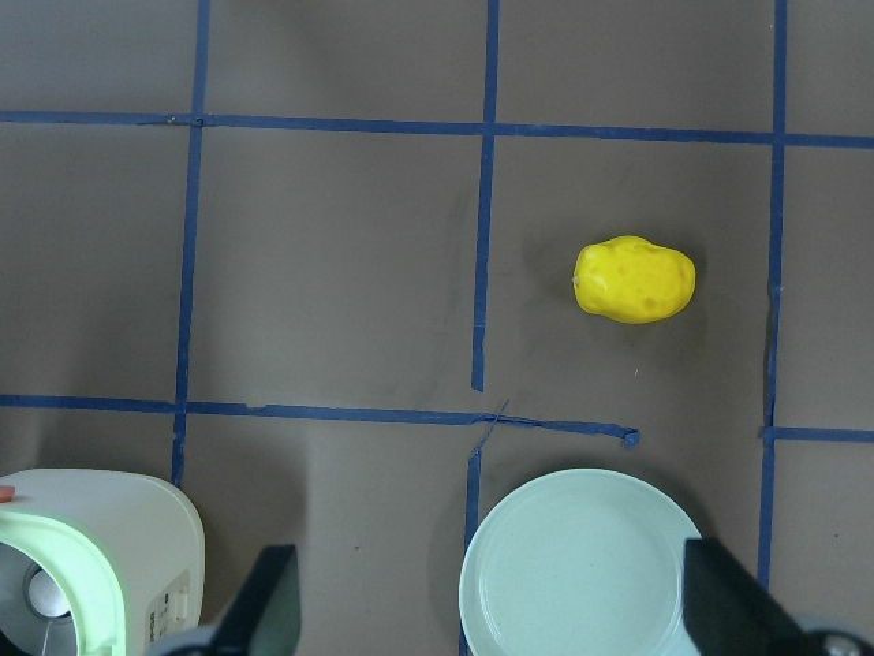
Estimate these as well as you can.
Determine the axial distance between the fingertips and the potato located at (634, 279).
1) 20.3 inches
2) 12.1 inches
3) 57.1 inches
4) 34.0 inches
2
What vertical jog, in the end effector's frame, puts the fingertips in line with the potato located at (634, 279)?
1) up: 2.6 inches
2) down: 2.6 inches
1
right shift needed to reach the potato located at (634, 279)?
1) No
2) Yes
2
